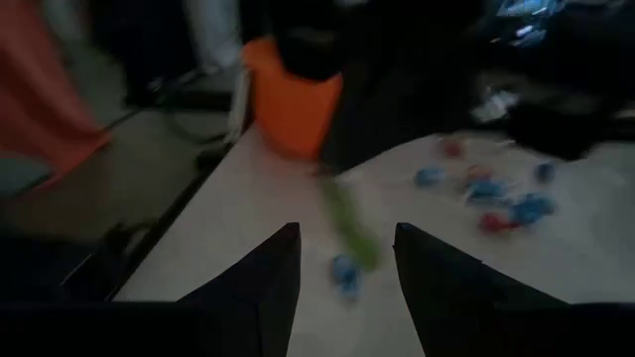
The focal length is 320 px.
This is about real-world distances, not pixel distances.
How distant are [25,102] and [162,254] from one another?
1.90 m

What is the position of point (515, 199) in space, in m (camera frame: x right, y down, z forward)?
(0.241, 0.025, 0.397)

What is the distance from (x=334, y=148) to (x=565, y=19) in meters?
0.10

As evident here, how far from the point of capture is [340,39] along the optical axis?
172 mm

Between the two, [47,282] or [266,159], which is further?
[266,159]

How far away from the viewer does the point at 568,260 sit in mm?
314

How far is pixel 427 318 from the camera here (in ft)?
0.27

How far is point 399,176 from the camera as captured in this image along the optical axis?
439mm

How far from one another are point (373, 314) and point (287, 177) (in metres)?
0.22

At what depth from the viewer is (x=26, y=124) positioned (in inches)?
65.21

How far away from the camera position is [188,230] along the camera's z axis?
338 millimetres

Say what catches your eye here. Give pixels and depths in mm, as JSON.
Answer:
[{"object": "candy", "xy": [349, 223], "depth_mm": 355}]

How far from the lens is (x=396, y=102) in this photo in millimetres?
156

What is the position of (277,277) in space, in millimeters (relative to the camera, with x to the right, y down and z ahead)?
(-9, 22, 72)

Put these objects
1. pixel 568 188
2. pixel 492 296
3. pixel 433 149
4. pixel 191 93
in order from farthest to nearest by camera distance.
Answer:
pixel 191 93
pixel 433 149
pixel 568 188
pixel 492 296

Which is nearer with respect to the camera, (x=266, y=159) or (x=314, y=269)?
(x=314, y=269)

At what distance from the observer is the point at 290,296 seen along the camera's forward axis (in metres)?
0.09

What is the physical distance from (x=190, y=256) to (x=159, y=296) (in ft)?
0.15
